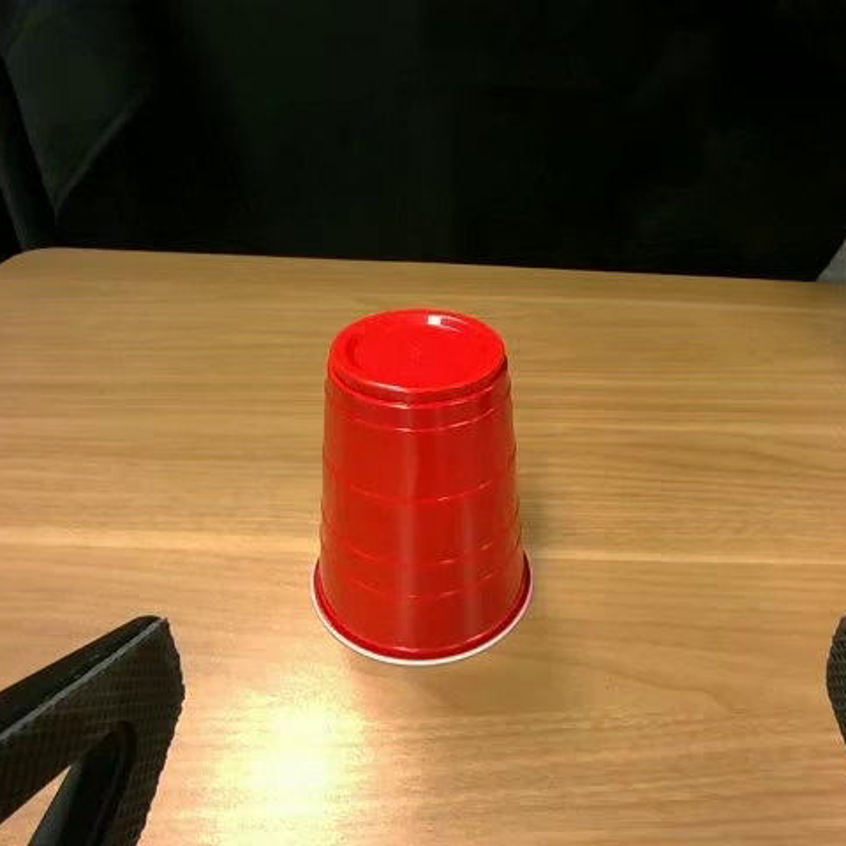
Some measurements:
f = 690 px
Prompt: how wide the red cup at (x=423, y=571) is?
Response: 6.9cm

Prompt: The red cup at (x=423, y=571), length end to end?
Response: 13.4cm

